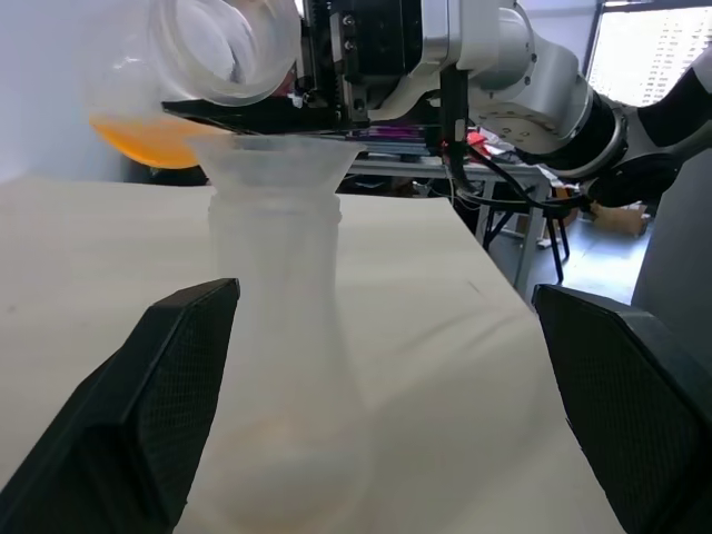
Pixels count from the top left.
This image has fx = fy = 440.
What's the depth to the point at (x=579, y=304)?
8.4 centimeters
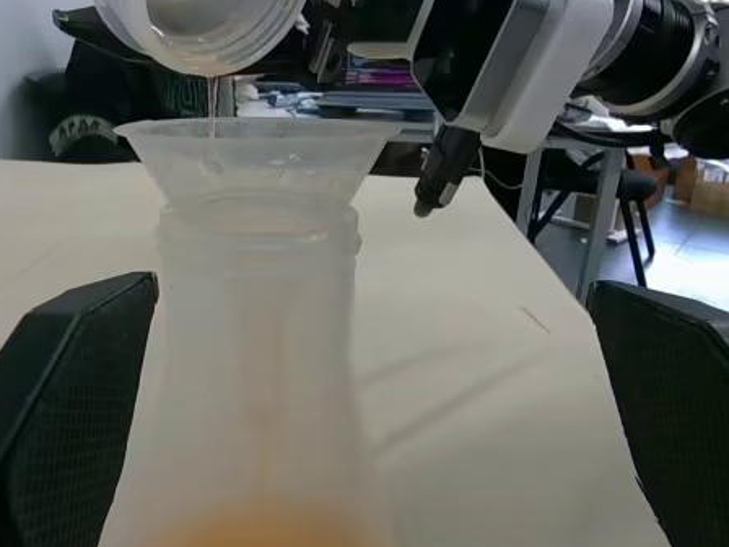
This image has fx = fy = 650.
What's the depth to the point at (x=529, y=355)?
35.1 centimeters
